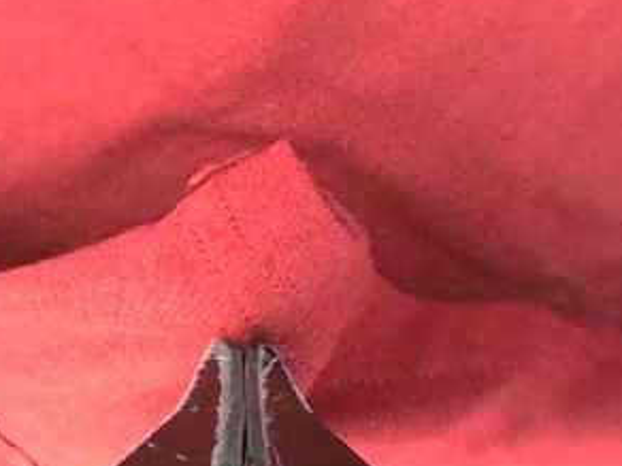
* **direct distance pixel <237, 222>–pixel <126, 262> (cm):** 2.3
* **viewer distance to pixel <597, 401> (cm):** 19.7
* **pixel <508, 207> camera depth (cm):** 20.0
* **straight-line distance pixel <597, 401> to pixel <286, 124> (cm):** 9.7
